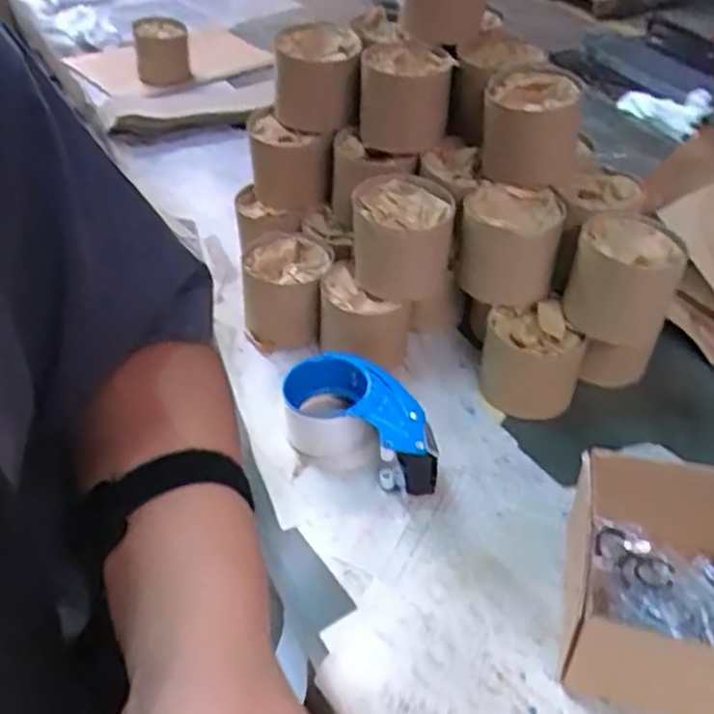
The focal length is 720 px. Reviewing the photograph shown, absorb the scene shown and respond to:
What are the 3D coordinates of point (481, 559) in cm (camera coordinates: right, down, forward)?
(9.8, 15.8, 56.5)

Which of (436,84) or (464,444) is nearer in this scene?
(464,444)

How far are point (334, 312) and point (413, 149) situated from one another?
8.07 inches

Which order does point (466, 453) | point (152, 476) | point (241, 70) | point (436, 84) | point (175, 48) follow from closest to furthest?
point (152, 476) → point (466, 453) → point (436, 84) → point (175, 48) → point (241, 70)

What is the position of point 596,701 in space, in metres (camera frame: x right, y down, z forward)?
(0.163, 0.234, 0.491)

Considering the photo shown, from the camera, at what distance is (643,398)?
0.694 m

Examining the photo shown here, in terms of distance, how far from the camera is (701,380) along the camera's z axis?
714 millimetres

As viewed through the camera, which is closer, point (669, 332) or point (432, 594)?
point (432, 594)

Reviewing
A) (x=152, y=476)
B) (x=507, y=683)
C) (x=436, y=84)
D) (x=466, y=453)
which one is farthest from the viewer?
(x=436, y=84)

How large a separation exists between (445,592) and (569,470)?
6.63 inches

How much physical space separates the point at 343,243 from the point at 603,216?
0.256 metres

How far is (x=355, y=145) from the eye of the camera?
2.501 ft

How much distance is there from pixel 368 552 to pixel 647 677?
0.218 m

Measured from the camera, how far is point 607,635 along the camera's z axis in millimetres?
441

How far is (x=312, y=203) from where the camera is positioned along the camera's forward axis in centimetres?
80.4

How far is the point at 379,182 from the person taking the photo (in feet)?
2.260

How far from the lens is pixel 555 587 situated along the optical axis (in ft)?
1.815

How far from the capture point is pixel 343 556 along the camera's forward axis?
57.3cm

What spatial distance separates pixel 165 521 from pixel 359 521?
1.193 ft

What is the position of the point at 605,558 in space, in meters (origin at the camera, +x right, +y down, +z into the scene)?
(0.193, 0.157, 0.563)

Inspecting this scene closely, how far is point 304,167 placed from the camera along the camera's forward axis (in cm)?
79.4

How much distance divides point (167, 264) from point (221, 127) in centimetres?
95.0

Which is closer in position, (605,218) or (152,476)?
(152,476)
